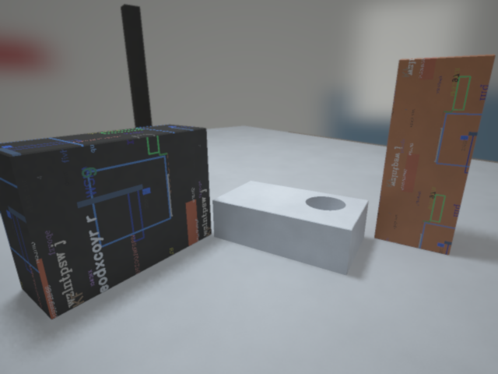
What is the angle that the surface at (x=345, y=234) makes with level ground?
90°
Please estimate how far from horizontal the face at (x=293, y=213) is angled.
1°
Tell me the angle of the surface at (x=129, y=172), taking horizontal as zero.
90°
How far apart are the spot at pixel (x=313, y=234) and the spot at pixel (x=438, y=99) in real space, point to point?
13.7 cm
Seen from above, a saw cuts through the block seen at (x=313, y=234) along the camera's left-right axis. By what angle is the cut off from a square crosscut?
59°
